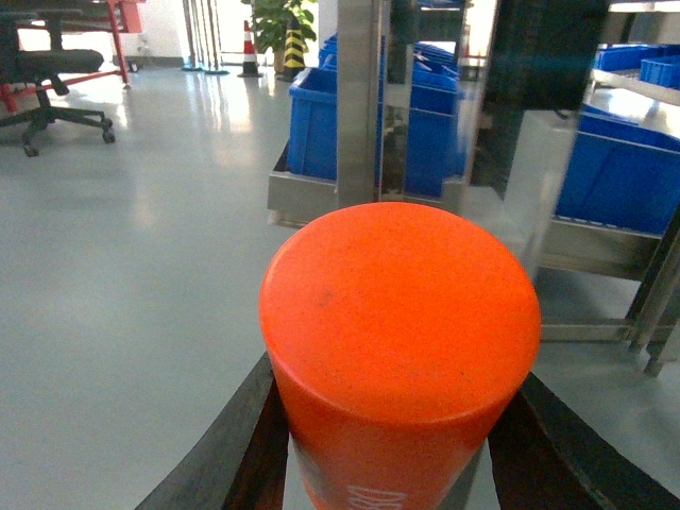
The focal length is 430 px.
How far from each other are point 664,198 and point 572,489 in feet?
3.377

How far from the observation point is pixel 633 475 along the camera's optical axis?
2.49 inches

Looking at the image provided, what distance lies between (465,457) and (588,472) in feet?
0.063

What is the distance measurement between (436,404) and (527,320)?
20 mm

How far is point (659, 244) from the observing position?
2.735 feet

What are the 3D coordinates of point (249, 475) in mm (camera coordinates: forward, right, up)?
(66, -15, -33)

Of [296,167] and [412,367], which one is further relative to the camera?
[296,167]

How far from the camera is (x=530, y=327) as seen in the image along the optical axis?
0.067 meters

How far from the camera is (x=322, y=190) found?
0.810 m

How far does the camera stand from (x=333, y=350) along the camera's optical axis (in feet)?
0.213

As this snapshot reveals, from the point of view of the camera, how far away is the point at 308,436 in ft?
0.238

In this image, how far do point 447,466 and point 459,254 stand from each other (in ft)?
0.120

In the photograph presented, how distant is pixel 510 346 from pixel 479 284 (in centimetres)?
1.1

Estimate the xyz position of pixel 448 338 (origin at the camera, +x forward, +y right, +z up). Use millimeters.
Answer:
(66, 16, -11)

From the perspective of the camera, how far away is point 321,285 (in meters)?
0.070

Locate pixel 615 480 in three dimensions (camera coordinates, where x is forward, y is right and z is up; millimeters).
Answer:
(61, 38, -31)

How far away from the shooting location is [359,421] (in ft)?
0.198

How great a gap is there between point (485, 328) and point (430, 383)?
0.040 feet

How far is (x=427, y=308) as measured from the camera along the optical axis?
69 mm

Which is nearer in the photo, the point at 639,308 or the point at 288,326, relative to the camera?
the point at 288,326

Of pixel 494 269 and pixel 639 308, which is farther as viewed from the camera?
pixel 639 308
